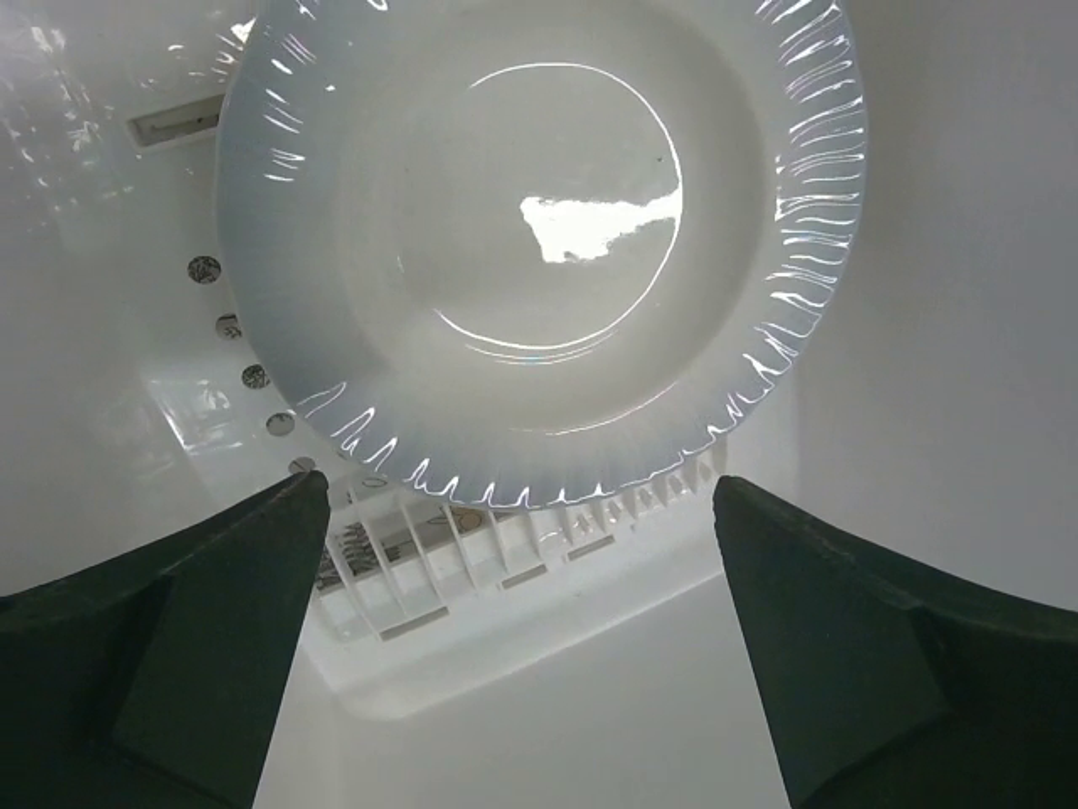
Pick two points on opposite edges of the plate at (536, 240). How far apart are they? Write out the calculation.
True span ≈ 18.5 cm
Opposite edges: (223, 254), (848, 254)
Span in pixels = 848 - 223 = 625 px
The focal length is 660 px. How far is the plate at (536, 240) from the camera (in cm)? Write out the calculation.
Distance = focal length * true span / span in pixels = 660 * 18.5 / 625 = 19.5 cm
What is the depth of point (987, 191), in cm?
17.9
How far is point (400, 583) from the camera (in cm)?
26.0
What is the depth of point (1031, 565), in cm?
21.4
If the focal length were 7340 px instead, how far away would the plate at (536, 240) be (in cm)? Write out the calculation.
Distance = focal length * true span / span in pixels = 7340 * 18.5 / 625 = 217.3 cm
